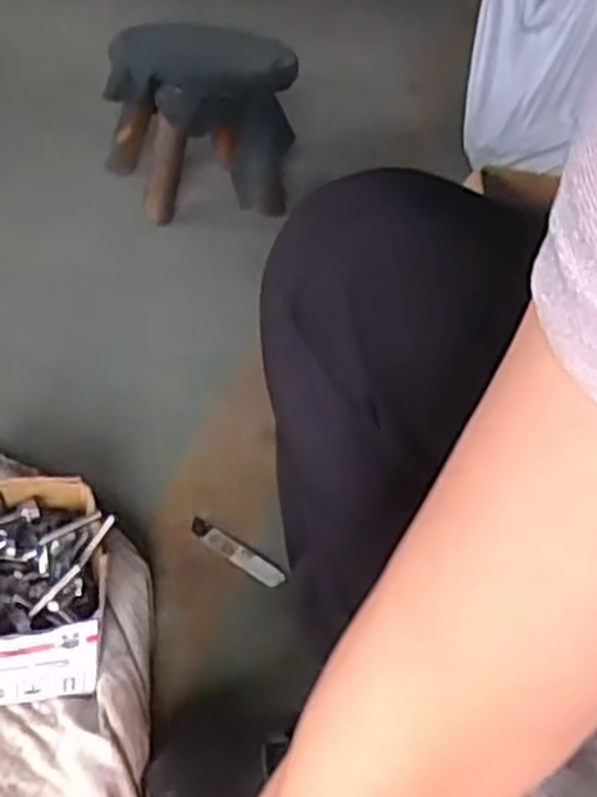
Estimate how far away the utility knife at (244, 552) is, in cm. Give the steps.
Opposite edges: (191, 521), (284, 583)
Real size across the line of sight ≈ 9.6 cm
Apparent size = √((284 - 191)² + (583 - 521)²) = 112 px
Focal length ≈ 890 px
Depth = focal length · real size / apparent size = 890 · 9.6 / 112 = 76.3 cm
